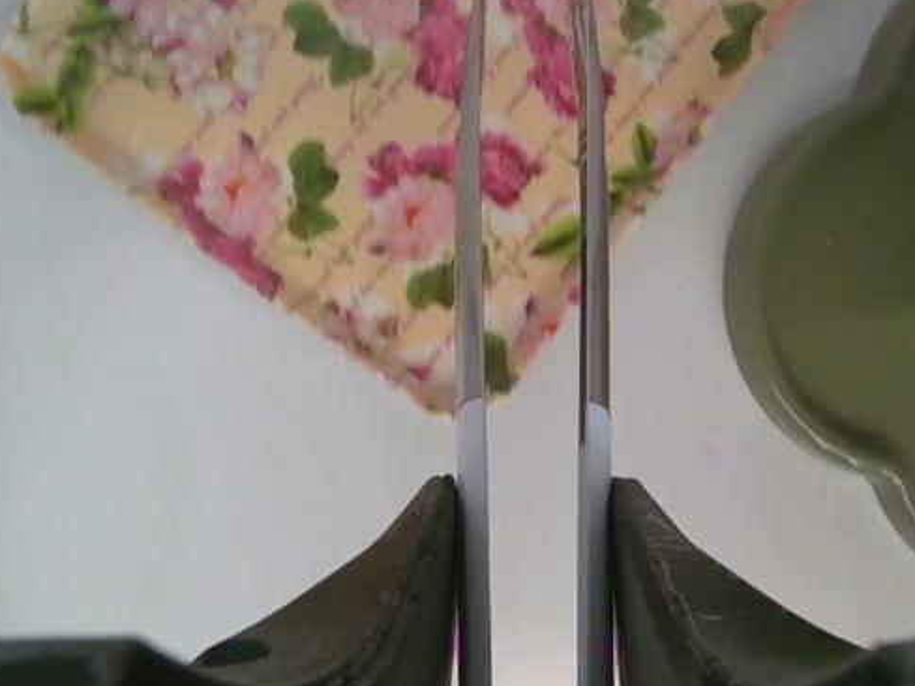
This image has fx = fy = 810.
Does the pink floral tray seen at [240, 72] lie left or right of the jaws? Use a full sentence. With the gripper as reference, the pink floral tray sits to the left.
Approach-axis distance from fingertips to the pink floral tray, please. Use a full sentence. Depth-wise, along the approach, the pink floral tray lies in front of the fingers by 8in.
